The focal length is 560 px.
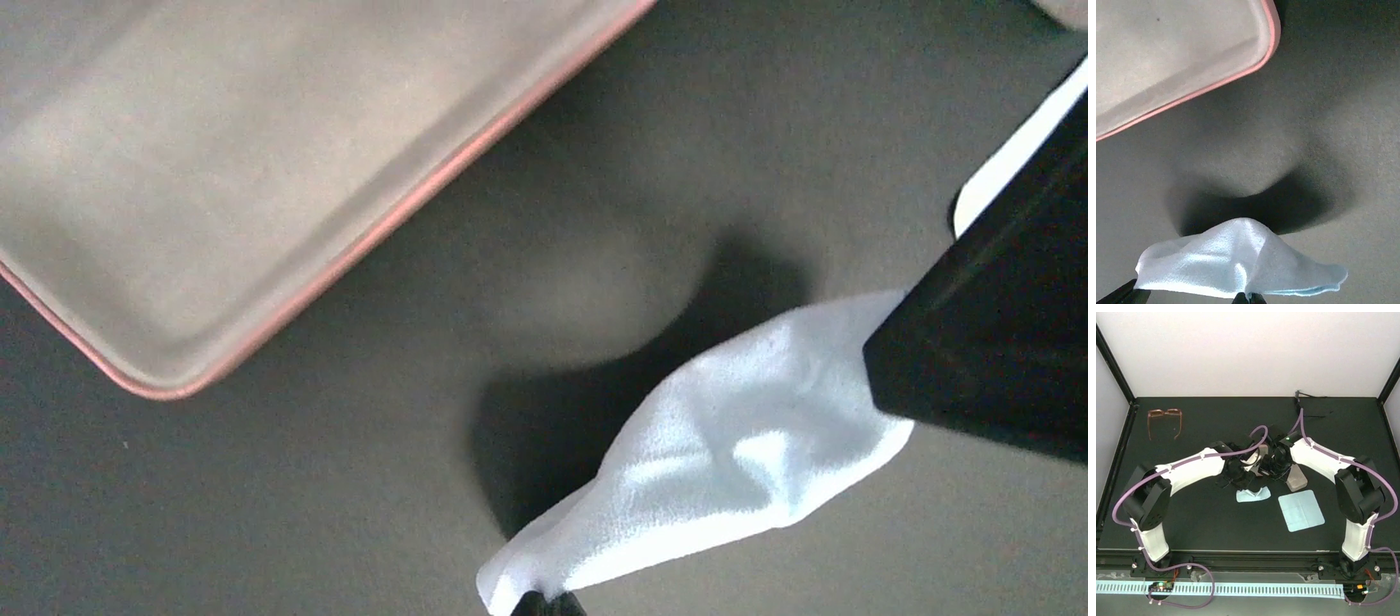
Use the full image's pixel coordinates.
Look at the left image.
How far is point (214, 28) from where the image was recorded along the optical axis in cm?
12.1

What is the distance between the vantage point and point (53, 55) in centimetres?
12.2

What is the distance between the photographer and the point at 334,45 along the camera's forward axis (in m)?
0.122

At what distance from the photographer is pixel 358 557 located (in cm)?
15.0

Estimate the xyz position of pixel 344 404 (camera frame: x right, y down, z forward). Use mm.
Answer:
(-51, 25, 142)

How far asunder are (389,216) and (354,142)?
18 mm

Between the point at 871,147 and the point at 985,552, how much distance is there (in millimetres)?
125

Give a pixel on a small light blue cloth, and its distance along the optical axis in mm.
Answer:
(718, 437), 125 mm

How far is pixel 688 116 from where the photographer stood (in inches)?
5.18

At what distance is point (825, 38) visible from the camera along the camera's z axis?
0.130m

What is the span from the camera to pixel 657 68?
0.424 feet

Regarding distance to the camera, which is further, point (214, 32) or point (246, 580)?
point (246, 580)

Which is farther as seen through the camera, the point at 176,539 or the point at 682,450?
the point at 176,539

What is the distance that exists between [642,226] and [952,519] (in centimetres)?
12.7

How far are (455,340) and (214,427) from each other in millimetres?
66

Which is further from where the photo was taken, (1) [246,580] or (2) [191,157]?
(1) [246,580]

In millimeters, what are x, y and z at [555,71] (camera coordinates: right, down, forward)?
(2, -51, 121)

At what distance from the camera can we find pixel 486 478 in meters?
0.147
